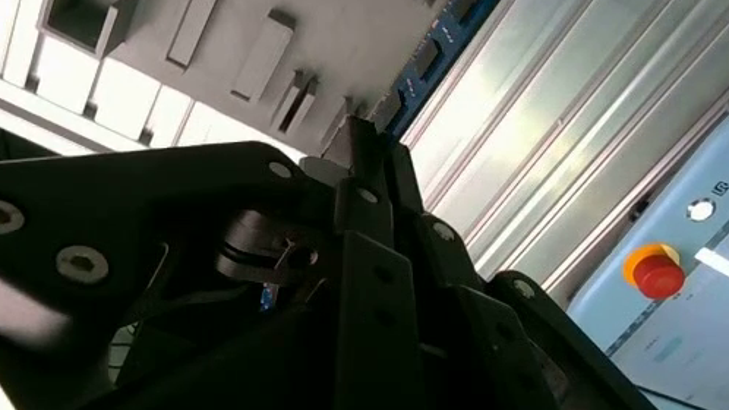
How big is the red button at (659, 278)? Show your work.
True size ~ 2.9 cm
Opposite edges: (642, 261), (674, 293)
Size in the image = sqrt((674 - 642)**2 + (293 - 261)**2) = 45 px
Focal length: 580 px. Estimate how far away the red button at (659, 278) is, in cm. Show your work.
Distance = focal length * true size / size in the image = 580 * 2.9 / 45 = 37.4 cm
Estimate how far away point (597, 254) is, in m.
0.430
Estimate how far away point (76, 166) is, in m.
0.088
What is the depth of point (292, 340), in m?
0.082
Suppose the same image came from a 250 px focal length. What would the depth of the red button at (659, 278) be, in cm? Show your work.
Distance = focal length * true size / size in the image = 250 * 2.9 / 45 = 16.1 cm
